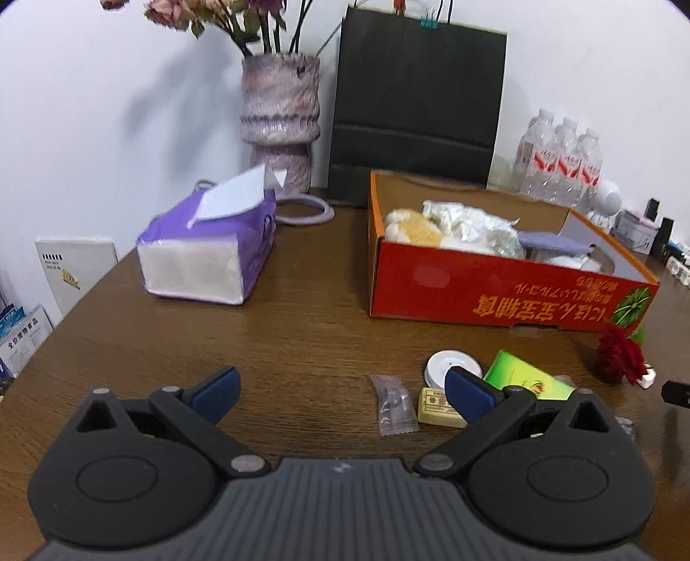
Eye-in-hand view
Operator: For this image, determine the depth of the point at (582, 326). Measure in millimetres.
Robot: 261 mm.
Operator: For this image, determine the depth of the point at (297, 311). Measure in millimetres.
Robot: 272 mm.
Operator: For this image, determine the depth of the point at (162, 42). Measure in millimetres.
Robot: 442 mm.
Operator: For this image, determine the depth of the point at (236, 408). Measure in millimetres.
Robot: 185 mm.
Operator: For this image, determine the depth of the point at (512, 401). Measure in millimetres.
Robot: 84 mm.
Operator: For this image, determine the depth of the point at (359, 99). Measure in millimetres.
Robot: 419 mm.
